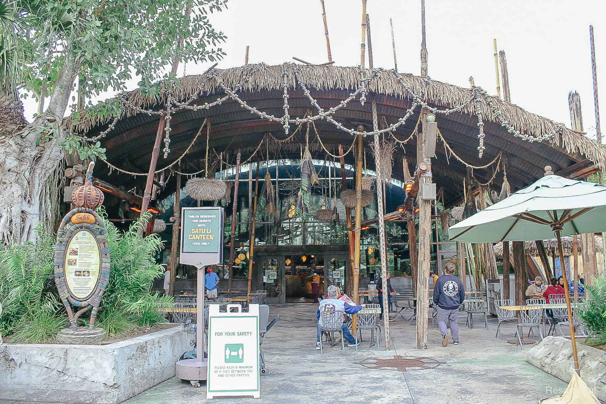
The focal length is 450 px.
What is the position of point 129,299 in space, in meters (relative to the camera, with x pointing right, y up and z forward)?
(-1.98, -1.11, 5.13)

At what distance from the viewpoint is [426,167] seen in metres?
6.73

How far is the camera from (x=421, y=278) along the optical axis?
6801 mm

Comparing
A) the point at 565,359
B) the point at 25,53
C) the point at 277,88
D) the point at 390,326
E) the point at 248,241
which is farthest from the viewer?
the point at 248,241

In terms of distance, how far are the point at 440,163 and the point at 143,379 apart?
8973 millimetres

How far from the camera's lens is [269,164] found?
47.7 ft

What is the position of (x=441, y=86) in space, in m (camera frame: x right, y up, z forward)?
(2.38, 1.97, 7.70)

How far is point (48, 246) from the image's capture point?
535cm

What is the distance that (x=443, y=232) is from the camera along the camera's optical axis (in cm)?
1495

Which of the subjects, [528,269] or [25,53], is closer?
[25,53]

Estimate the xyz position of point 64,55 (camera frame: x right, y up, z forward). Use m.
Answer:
(-3.02, 1.86, 5.70)

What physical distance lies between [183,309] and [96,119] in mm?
3754

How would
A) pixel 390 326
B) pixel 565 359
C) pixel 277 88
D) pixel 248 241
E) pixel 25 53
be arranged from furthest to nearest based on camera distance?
pixel 248 241, pixel 390 326, pixel 277 88, pixel 25 53, pixel 565 359

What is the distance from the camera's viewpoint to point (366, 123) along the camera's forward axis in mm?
9188

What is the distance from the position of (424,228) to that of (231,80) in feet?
13.2

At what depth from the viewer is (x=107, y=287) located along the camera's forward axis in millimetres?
5055

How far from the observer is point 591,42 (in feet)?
41.6

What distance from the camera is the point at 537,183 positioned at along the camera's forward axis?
4.06 meters

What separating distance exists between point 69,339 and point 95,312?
349 mm

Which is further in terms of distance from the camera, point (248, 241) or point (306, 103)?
point (248, 241)

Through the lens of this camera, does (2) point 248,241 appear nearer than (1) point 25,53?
No

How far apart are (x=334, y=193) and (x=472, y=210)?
210 inches

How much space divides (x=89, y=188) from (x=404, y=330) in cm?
652
